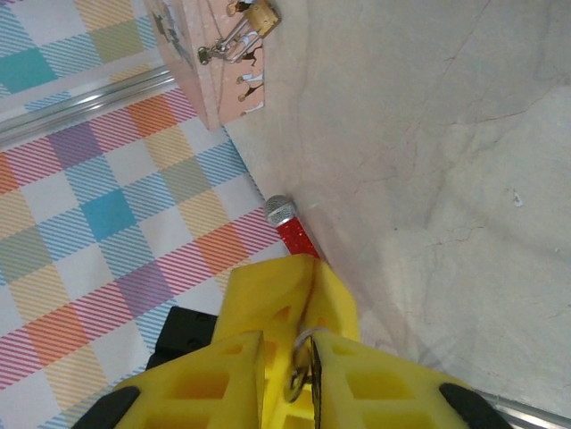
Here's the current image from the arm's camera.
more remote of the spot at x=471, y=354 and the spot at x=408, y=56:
The spot at x=471, y=354.
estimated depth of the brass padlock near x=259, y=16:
349 millimetres.
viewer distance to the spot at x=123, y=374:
668 millimetres.
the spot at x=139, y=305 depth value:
704 millimetres.
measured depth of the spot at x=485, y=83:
194 millimetres.
